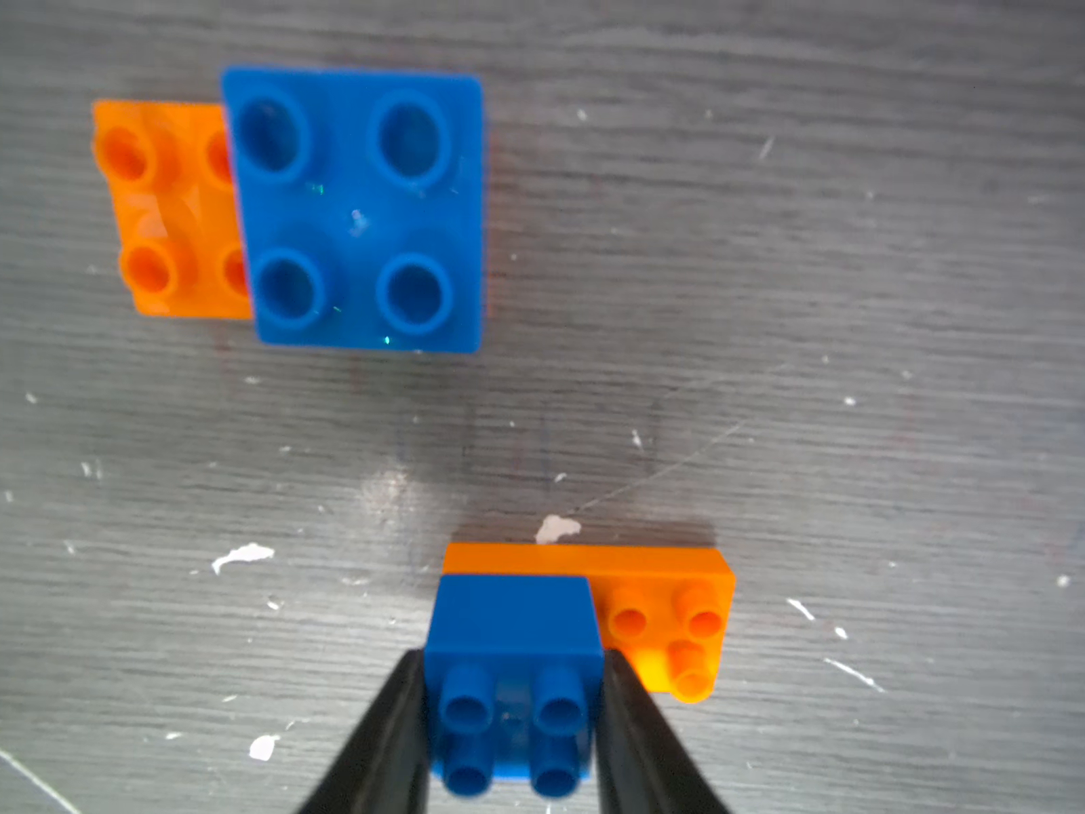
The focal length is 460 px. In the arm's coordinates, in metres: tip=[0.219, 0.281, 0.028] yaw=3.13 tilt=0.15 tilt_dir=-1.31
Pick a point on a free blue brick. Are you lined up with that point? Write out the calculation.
Free blue brick: at (515, 651)
Going straight down, the gripper lands at: (532, 669)
Offset right in the image ≈ -0.003 m
Offset up in the image ≈ 0.013 m
Image right, in the arm's axes = (cos(yaw), sin(yaw)) = (cos(3.13), sin(3.13)) = (-1.000, 0.012)
Image up, in the arm's axes = (-sin(yaw), cos(yaw)) = (-0.012, -1.000)
Move = offset right × image right + offset up × image up = -0.003 × (-1.000, 0.012) + 0.013 × (-0.012, -1.000) = (0.003, -0.013) m
Target = tip + move = (0.219, 0.281) + (0.003, -0.013) = (0.222, 0.268) m
Length of the move = √(0.003² + (-0.013)²) = 0.013 m
Lined up (within 0.02 m)? 0.013 < 0.02, so yes
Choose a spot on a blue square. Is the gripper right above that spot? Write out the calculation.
Blue square: at (352, 148)
Going straight down, the gripper lands at: (532, 669)
Offset right in the image ≈ -0.022 m
Offset up in the image ≈ 0.089 m
Image right, in the arm's axes = (cos(yaw), sin(yaw)) = (cos(3.13), sin(3.13)) = (-1.000, 0.012)
Image up, in the arm's axes = (-sin(yaw), cos(yaw)) = (-0.012, -1.000)
Move = offset right × image right + offset up × image up = -0.022 × (-1.000, 0.012) + 0.089 × (-0.012, -1.000) = (0.021, -0.089) m
Target = tip + move = (0.219, 0.281) + (0.021, -0.089) = (0.240, 0.192) m
Length of the move = √(0.021² + (-0.089)²) = 0.091 m
Lined up (within 0.02 m)? 0.091 ≥ 0.02, so no
